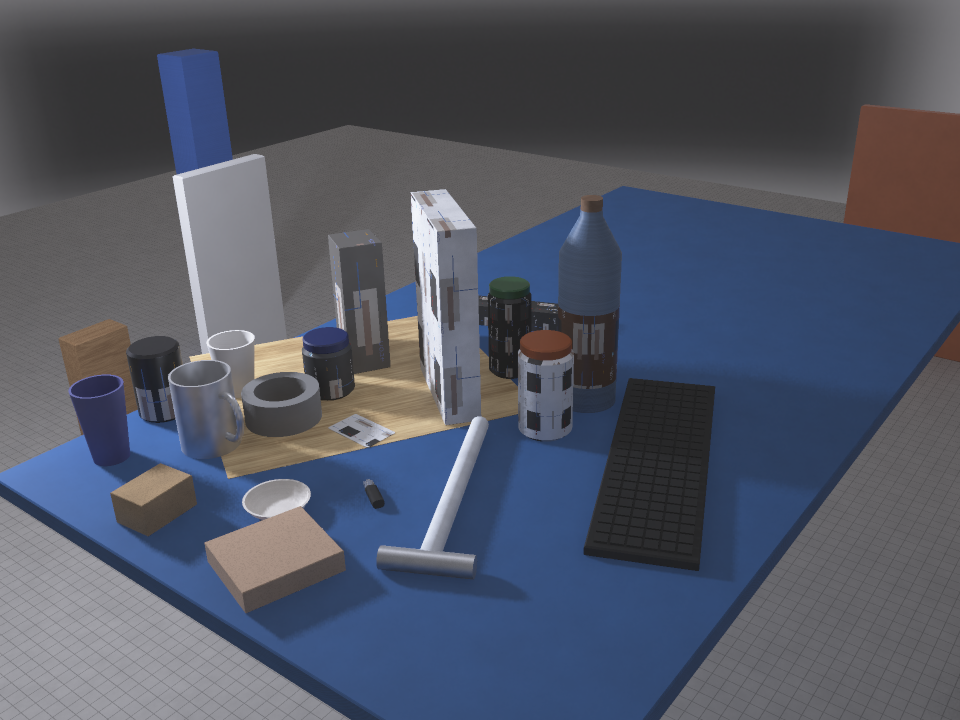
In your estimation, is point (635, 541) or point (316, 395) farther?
point (316, 395)

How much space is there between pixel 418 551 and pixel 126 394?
2.226 meters

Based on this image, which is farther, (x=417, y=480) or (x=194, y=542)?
(x=417, y=480)

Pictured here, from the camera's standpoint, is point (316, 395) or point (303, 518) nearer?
point (303, 518)

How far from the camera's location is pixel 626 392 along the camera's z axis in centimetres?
142.2

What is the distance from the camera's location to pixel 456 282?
4.201 ft

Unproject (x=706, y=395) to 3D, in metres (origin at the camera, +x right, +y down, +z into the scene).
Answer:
(0.333, 0.052, 1.401)

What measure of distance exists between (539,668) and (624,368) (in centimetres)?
67.6

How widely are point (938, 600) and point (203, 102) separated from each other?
2.813m

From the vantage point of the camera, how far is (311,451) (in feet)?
4.316

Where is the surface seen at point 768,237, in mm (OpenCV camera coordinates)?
(630, -267, 2080)

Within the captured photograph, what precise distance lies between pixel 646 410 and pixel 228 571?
627 millimetres

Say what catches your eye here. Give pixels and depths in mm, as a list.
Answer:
- bottle (591, 306): 1322 mm

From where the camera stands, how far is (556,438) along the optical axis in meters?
1.320

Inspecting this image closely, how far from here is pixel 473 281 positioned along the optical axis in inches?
50.63

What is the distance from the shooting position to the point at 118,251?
16.126 ft

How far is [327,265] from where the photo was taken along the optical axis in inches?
183.38

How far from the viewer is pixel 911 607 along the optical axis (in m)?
2.361
